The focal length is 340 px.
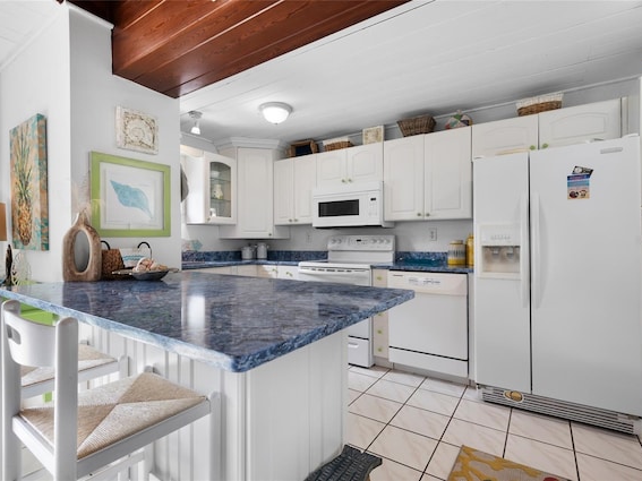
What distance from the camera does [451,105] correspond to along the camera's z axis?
3.16 meters

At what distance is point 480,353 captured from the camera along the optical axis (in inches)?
95.7

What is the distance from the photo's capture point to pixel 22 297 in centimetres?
119

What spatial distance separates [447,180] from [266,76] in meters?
1.75

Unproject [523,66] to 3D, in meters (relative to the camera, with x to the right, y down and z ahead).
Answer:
(1.43, -1.23, 2.47)

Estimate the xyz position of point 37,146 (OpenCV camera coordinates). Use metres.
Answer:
(-1.55, -0.52, 1.85)

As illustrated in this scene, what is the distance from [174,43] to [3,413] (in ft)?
5.21

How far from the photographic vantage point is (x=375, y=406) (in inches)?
92.3

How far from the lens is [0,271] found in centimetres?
242

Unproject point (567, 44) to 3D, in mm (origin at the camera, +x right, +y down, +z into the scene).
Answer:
(1560, -1240, 2215)

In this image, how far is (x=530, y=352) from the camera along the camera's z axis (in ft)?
7.39

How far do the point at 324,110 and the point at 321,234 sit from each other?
1464mm

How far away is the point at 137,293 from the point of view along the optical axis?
124 centimetres

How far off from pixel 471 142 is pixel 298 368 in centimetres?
266

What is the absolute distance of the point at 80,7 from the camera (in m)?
1.71

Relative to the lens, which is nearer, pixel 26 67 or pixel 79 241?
pixel 79 241

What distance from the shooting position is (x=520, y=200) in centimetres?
229

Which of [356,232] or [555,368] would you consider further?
[356,232]

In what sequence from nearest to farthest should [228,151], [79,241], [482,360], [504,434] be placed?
[79,241] < [504,434] < [482,360] < [228,151]

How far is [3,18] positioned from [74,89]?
643 millimetres

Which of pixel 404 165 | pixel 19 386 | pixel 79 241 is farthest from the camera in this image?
pixel 404 165

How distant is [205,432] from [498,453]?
1.61 metres
